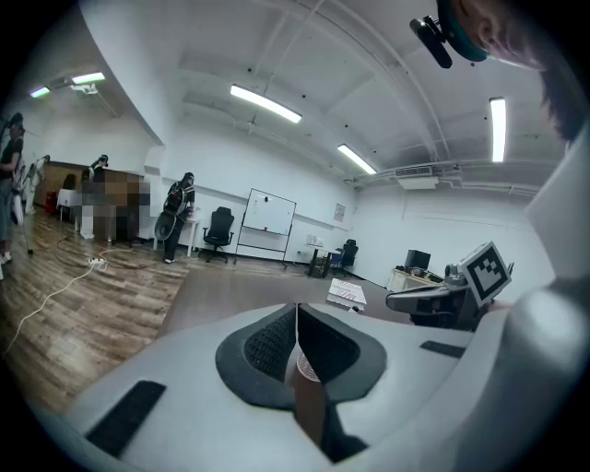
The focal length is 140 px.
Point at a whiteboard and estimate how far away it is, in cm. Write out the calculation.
Position in the image: (269, 212)
Endpoints: (247, 207), (292, 219)
Size in the image = √((292 − 247)² + (219 − 207)²) = 47 px
Real size ≈ 114.1 cm
Distance from the camera = focal length × real size / size in the image = 140 × 114.1 / 47 = 339.9 cm
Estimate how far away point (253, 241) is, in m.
3.311
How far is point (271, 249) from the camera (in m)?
3.544
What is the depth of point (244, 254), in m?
3.320
